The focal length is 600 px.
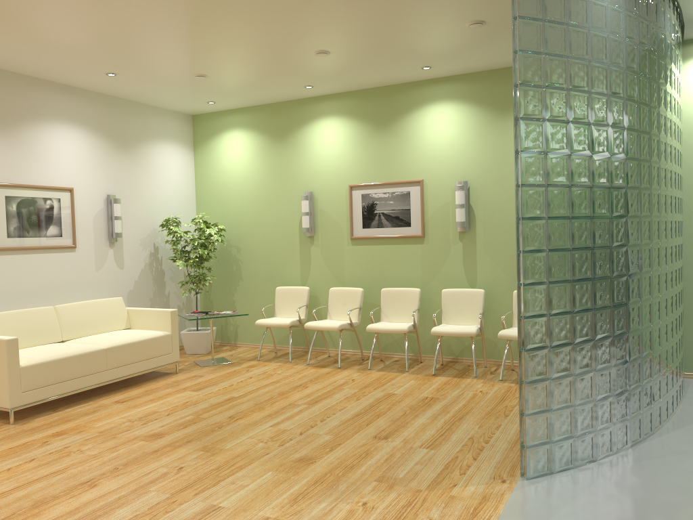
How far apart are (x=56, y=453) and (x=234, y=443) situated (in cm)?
129

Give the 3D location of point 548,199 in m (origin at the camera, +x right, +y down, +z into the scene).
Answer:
(1.24, -0.37, 3.69)

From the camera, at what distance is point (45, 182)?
6.62 meters

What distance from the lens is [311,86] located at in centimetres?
725

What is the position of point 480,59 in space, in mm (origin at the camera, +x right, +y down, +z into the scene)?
(1419, -2123, 6370)

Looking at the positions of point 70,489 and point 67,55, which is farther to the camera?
point 67,55

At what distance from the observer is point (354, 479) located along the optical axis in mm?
3767

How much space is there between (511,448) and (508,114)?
391 centimetres

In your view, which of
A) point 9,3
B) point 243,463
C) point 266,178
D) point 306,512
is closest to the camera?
point 306,512

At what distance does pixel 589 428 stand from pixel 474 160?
3.75 m

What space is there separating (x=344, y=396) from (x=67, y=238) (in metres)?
3.70

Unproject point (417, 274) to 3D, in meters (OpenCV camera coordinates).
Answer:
(0.87, 0.18, 7.29)

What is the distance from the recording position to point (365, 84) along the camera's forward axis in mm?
7283

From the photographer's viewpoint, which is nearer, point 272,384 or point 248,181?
point 272,384

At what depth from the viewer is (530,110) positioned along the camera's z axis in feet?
11.9

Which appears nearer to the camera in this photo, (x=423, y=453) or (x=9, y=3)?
(x=423, y=453)

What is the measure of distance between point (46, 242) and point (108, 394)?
1.87m

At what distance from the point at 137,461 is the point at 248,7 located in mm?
3507

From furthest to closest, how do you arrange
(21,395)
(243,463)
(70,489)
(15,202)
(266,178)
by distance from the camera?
(266,178) > (15,202) > (21,395) > (243,463) > (70,489)

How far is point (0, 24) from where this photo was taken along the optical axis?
4923 millimetres

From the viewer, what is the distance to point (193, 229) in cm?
874

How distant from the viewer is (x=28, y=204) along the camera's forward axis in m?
6.43

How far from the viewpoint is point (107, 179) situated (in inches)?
290
